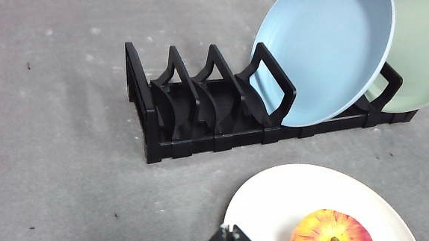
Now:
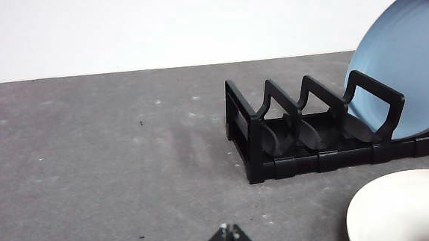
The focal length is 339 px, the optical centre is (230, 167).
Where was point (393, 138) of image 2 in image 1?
[282, 124]
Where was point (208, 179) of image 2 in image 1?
[104, 155]
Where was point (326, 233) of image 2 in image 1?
[209, 222]
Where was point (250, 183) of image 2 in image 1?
[147, 162]
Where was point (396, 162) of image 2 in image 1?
[283, 143]
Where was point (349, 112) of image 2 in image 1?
[252, 83]
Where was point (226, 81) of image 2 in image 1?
[126, 43]
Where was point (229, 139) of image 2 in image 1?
[130, 100]
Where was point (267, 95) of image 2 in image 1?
[170, 63]
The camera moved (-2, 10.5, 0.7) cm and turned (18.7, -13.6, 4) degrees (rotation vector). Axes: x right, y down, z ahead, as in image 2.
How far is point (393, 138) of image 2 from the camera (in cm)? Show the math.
Same point in image 1: (282, 124)
Lens distortion: small
Without the rotation = (282, 124) rotated by (-18.7, 13.6, -4) degrees = (371, 230)
Parallax in y = 230 - 138 = 92 px
Pixels from centre = 230 - 167 = 63 px
Depth = (focal length · move down - pixels from centre · move ahead) / parallax = (339 · 10.5 - 63 · 0.7) / 92 = (3559.5 - 44.1) / 92 = 3515.4 / 92 = 38.2 cm
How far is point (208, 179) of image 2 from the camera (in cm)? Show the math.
Same point in image 1: (104, 155)
Lens distortion: small
Without the rotation = (104, 155) rotated by (-18.7, 13.6, -4) degrees = (190, 272)
Parallax in y = 272 - 179 = 93 px
Pixels from centre = 272 - 167 = 105 px
Depth = (focal length · move down - pixels from centre · move ahead) / parallax = (339 · 10.5 - 105 · 0.7) / 93 = (3559.5 - 73.5) / 93 = 3486 / 93 = 37.5 cm
